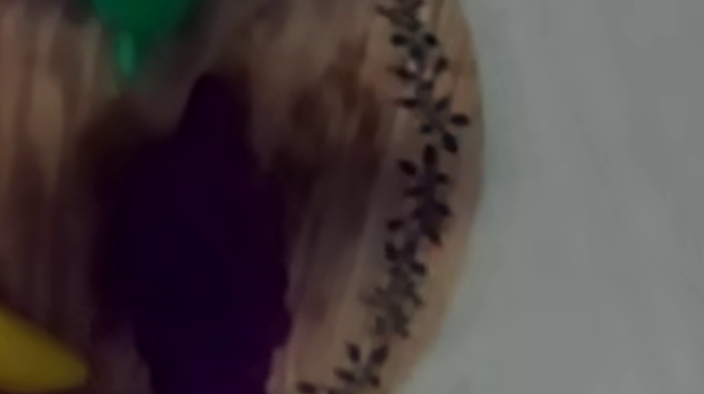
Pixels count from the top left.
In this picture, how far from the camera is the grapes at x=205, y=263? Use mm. 320
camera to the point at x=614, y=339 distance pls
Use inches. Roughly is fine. 16
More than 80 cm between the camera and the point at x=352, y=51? no
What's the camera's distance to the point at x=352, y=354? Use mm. 369
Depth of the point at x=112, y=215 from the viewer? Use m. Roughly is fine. 0.33
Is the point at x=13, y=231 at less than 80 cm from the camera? yes
